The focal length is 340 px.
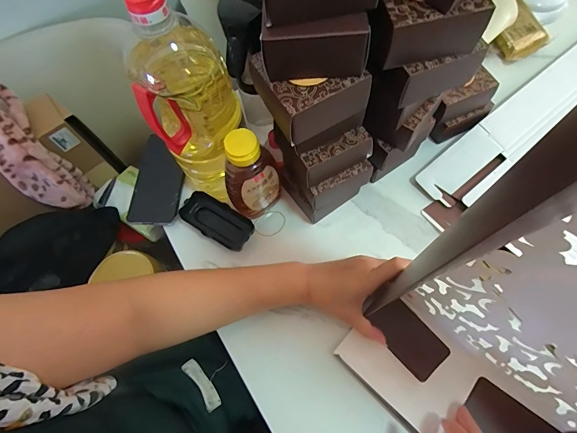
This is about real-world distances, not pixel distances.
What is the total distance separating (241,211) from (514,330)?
34.4 cm

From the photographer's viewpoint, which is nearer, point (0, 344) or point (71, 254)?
point (0, 344)

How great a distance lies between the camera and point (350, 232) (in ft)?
1.652

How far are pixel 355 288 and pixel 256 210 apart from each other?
0.177m

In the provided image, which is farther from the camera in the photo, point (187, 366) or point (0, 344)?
point (187, 366)

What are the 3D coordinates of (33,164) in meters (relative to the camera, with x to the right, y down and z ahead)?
(-0.387, -0.079, 0.522)

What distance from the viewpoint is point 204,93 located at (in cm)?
39.5

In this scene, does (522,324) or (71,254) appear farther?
(71,254)

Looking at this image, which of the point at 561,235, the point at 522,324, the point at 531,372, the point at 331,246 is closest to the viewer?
the point at 561,235

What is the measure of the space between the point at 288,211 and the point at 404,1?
11.99 inches

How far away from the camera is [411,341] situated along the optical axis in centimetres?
42.6

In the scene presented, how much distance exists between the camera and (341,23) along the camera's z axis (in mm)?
280

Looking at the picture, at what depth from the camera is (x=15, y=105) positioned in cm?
52.8

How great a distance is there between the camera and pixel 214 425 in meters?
0.410

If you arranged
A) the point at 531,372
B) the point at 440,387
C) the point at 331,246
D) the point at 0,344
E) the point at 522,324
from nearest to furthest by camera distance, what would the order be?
the point at 0,344, the point at 522,324, the point at 531,372, the point at 440,387, the point at 331,246

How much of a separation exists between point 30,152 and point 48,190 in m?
0.073

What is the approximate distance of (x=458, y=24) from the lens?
0.934ft

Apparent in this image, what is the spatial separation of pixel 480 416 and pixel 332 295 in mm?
252

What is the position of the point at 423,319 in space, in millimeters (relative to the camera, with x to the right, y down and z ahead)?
(170, 130, 429)

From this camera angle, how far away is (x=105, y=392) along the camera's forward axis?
331 mm

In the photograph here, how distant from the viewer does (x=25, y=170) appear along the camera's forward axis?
1.719ft

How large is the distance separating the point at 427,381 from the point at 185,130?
0.423 metres

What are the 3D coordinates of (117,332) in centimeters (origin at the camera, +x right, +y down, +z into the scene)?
(-16.5, 11.1, 33.0)
